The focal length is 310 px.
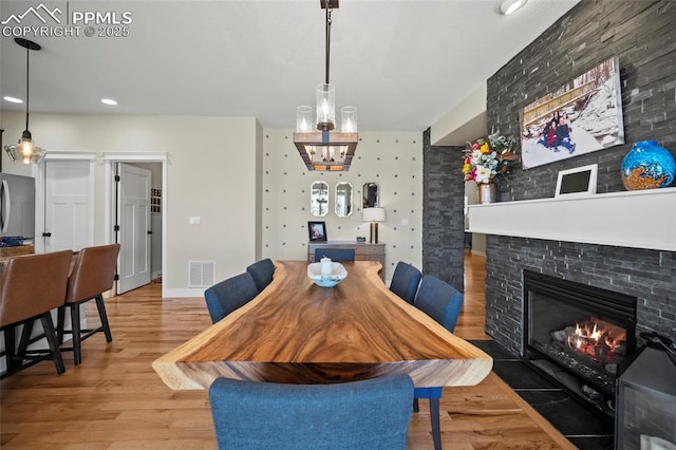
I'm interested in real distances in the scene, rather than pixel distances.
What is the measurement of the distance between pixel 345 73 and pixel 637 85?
2.31 m

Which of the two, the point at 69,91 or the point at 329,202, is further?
the point at 329,202

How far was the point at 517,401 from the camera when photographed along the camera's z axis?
82.0 inches

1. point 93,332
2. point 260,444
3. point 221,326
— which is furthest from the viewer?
point 93,332

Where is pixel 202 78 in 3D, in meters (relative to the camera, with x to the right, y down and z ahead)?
(-1.50, -1.61, 3.37)

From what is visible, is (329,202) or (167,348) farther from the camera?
(329,202)

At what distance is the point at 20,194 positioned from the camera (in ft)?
14.1

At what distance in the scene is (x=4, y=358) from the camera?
2.38 meters

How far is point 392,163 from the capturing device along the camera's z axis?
535cm

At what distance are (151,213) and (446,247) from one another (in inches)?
216

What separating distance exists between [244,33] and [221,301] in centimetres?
222

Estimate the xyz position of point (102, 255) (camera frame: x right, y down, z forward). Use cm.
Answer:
(-213, 27, 276)

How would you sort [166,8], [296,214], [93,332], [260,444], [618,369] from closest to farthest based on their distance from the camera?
[260,444], [618,369], [166,8], [93,332], [296,214]

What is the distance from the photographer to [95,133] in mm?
4594

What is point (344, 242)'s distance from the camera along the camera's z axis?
5039 millimetres

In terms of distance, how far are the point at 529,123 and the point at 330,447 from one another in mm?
2786

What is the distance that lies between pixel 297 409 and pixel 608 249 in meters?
2.16

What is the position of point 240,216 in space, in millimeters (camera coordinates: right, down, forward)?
(-1505, -138, 4703)

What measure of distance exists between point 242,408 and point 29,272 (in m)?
2.39

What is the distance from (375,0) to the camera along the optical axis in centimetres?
214

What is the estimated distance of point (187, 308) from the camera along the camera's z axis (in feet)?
13.5

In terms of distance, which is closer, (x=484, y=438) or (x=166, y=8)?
(x=484, y=438)

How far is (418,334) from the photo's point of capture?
115 centimetres
